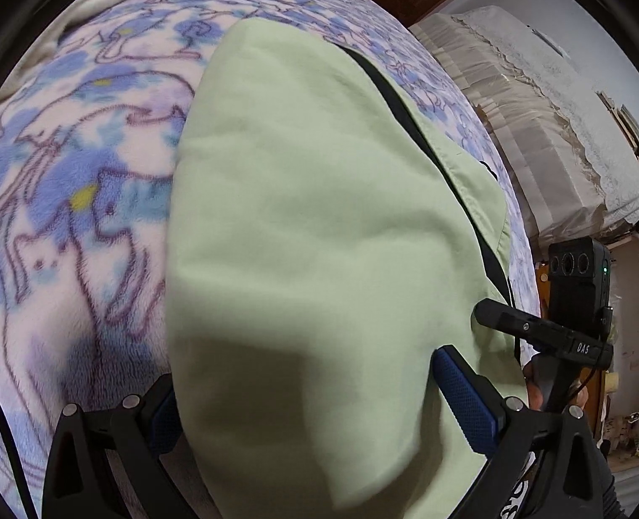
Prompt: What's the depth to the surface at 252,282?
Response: The surface at 252,282 sits about 2.9 inches away.

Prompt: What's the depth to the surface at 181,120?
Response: The surface at 181,120 sits about 4.4 inches away.

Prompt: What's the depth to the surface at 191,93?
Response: The surface at 191,93 sits about 4.7 inches away.

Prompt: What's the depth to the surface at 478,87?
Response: The surface at 478,87 sits about 31.8 inches away.

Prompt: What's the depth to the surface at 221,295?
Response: The surface at 221,295 sits about 2.7 inches away.

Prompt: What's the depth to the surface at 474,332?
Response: The surface at 474,332 sits about 5.8 inches away.

